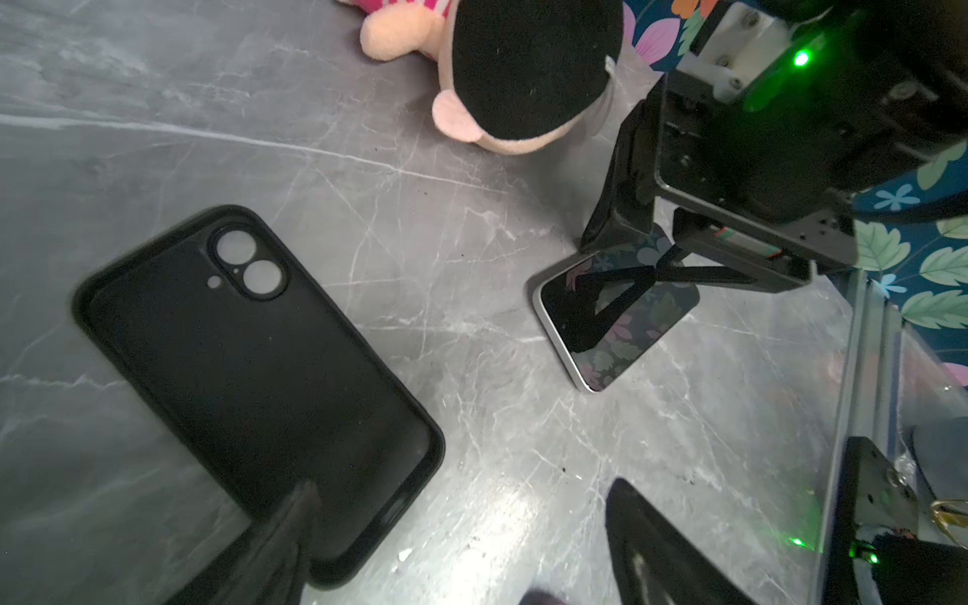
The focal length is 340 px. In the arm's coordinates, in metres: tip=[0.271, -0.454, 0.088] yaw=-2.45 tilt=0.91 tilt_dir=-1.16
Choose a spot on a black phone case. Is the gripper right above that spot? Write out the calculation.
Black phone case: pixel (260, 374)
Spot straight below the gripper: (407, 484)
Offset right in the picture ≈ -0.069 m
Offset up in the picture ≈ 0.043 m
Picture right, in the arm's axes = (cos(yaw), sin(yaw)) = (cos(-2.45), sin(-2.45)) = (-0.770, -0.638)
Picture up, in the arm's axes = (-sin(yaw), cos(yaw)) = (0.638, -0.770)
Move = offset right × picture right + offset up × picture up = -0.069 × (-0.770, -0.638) + 0.043 × (0.638, -0.770) = (0.081, 0.011) m
Target = tip + move = (0.271, -0.454) + (0.081, 0.011) = (0.352, -0.443) m
Length of the move = √(0.081² + 0.011²) = 0.082 m
Lined up (within 0.02 m)? 0.082 ≥ 0.02, so no
